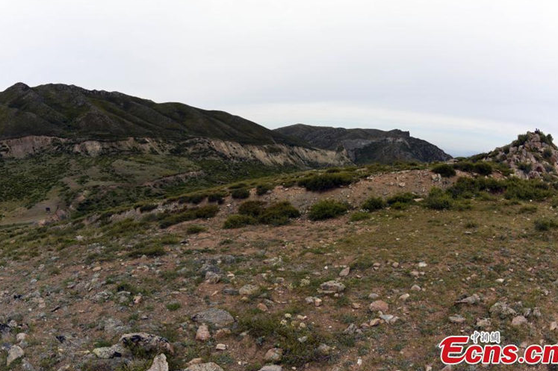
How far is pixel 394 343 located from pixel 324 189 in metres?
14.6

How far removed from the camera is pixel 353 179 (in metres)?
21.8

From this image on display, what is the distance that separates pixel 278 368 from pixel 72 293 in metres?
8.27

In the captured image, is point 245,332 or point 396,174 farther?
point 396,174

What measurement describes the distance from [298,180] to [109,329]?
17.2m

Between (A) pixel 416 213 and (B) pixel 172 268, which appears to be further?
(A) pixel 416 213

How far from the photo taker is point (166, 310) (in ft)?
28.7

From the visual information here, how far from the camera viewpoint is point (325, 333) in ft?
23.7

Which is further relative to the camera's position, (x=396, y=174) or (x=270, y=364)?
(x=396, y=174)

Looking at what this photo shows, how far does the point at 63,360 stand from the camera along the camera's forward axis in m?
6.76

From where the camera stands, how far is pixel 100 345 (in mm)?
7205

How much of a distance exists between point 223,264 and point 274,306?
13.1ft

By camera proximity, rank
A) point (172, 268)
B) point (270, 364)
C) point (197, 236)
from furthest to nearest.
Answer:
point (197, 236)
point (172, 268)
point (270, 364)

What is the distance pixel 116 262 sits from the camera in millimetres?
13371

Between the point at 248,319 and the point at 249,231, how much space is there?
9.09 m

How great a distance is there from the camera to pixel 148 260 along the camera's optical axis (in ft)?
43.4

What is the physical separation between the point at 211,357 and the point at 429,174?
19.5 metres

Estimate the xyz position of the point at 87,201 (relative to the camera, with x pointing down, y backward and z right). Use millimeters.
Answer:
(2840, -52558, -32836)

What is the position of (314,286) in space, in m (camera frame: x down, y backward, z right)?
(3.08, -9.51, 1.07)

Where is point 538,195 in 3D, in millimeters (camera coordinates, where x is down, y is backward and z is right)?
(580, -18488, 15256)

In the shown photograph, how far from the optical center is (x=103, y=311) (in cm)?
893

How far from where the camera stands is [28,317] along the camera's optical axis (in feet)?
29.3

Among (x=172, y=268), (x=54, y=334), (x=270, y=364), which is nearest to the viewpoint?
(x=270, y=364)
